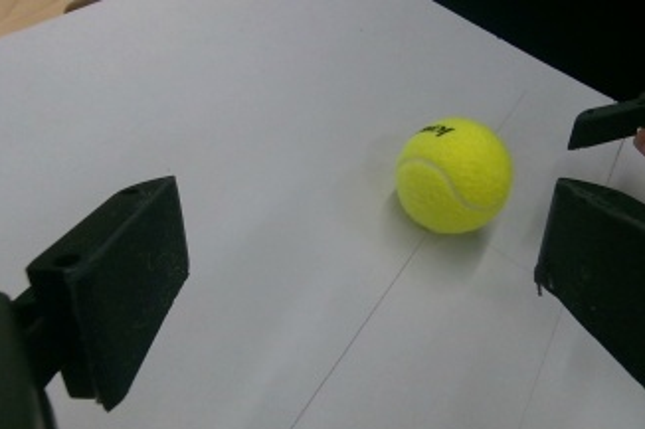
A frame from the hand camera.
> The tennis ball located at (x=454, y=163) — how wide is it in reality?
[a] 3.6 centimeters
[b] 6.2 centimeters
[b]
